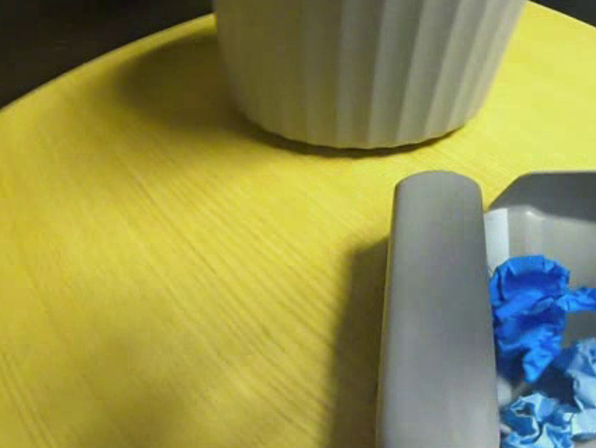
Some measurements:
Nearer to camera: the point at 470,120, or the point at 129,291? The point at 129,291.
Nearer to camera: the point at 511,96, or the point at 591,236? The point at 591,236.
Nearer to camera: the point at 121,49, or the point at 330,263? The point at 330,263.
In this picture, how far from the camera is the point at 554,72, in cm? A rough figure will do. 35 cm.
